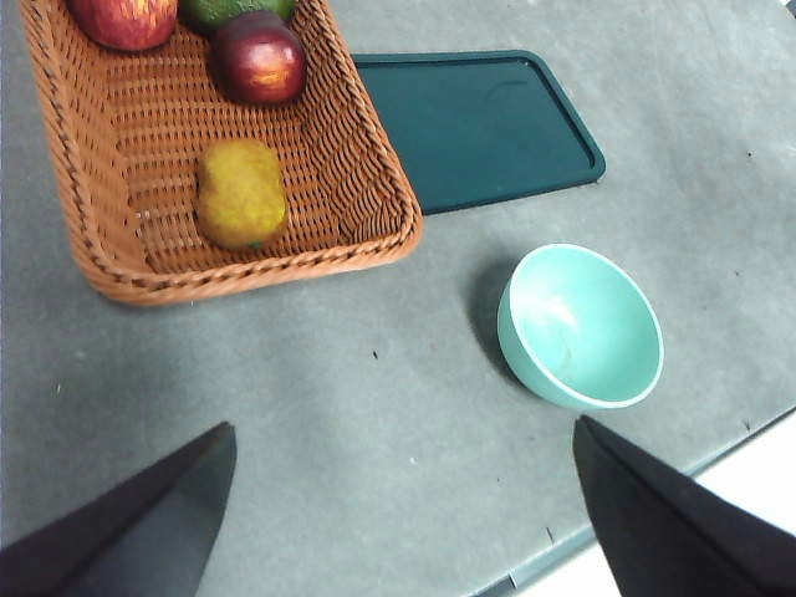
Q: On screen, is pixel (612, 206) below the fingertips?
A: No.
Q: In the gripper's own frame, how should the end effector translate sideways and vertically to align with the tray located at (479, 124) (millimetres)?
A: Aligning the claw with the tray located at (479, 124) in gripper coordinates takes 65 mm right and 39 mm up.
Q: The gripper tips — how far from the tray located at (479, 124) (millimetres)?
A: The distance separating the tray located at (479, 124) from the fingertips is 443 mm.
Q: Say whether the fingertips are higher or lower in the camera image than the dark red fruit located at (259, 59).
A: The fingertips are lower in the camera image.
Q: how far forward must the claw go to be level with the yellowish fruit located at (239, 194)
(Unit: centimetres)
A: The approach depth from the fingertips to the yellowish fruit located at (239, 194) is about 22.7 cm.
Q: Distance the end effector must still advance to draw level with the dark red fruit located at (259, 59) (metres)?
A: The axial distance from the jaws to the dark red fruit located at (259, 59) is 0.307 m.
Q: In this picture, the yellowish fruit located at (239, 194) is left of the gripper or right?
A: Relative to my fingers, the yellowish fruit located at (239, 194) is on my left.
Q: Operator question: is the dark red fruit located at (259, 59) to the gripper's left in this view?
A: Yes
